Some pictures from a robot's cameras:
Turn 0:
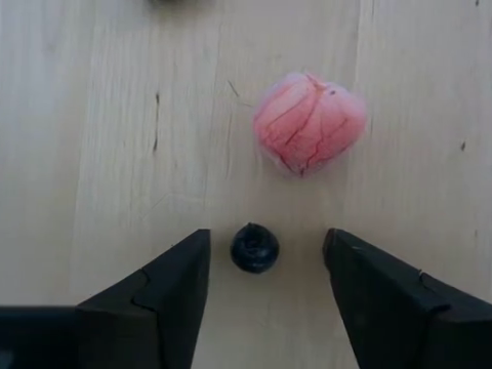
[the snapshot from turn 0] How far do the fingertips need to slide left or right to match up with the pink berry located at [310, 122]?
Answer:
0.3 in right
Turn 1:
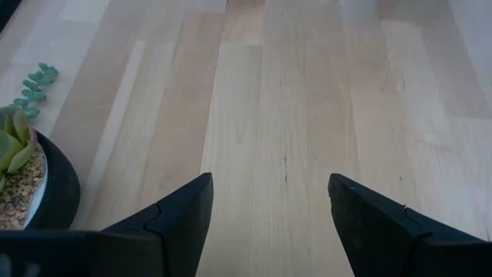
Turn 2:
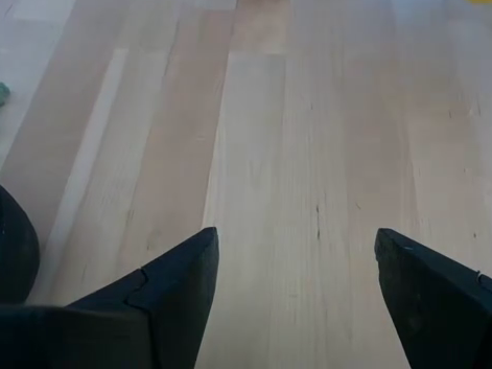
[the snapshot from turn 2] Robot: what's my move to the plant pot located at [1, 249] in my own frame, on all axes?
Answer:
5.2 in left, 1.0 in down, 1.4 in forward
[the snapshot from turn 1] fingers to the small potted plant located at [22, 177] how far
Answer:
5.8 in
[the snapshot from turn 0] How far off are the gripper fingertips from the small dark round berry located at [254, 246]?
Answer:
0.3 in
